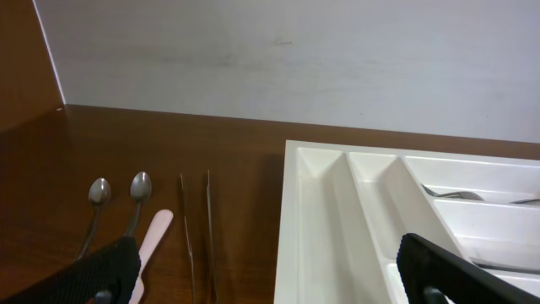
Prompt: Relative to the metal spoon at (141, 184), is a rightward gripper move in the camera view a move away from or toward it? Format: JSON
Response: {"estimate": "away from"}

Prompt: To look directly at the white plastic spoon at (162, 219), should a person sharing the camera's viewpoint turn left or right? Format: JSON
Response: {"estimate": "left"}

